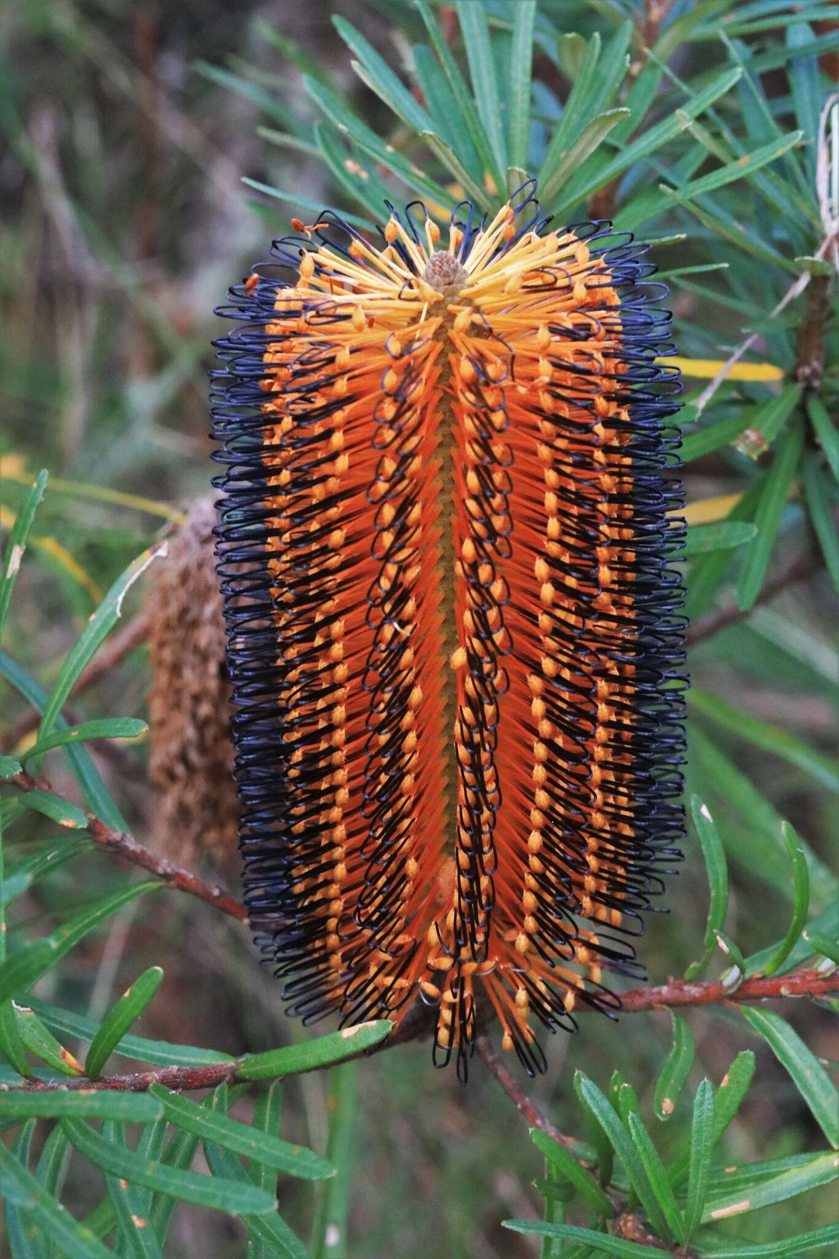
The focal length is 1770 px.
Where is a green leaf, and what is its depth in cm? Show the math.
Location: (168, 1175)
Endpoints: (62, 1124), (271, 1213)
Apparent span = √((271 − 62)² + (1213 − 1124)²) = 227 px
Real span ≈ 3.8 cm
Depth = focal length × real span ÷ apparent span = 1770 × 3.8 ÷ 227 = 29.6 cm
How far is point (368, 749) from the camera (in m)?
0.349
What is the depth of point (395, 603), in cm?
33.7
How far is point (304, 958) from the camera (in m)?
0.369
